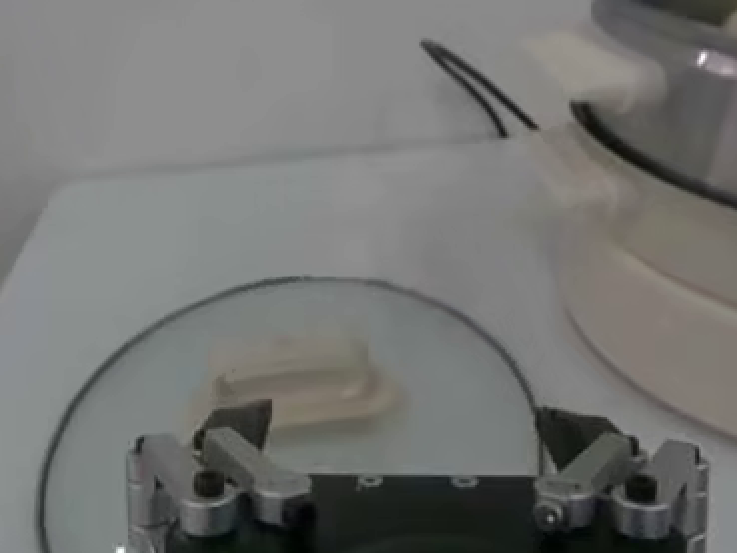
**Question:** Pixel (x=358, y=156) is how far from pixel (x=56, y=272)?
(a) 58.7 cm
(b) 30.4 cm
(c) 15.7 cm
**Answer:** (b)

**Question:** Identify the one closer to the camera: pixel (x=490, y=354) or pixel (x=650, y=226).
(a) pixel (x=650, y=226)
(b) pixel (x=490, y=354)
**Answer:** (a)

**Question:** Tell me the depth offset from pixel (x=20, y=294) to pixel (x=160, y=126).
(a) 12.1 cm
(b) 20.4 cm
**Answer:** (a)

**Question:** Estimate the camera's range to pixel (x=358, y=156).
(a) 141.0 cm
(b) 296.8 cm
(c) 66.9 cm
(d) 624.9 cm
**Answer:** (c)

